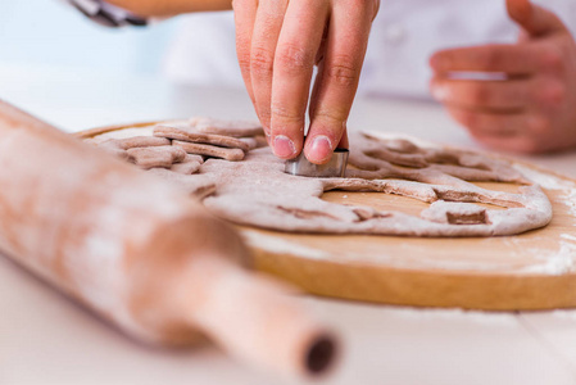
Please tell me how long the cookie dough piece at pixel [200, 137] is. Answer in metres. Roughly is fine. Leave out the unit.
0.06
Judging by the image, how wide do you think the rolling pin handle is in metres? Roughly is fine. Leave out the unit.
0.03
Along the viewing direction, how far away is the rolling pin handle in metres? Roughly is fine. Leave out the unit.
0.34
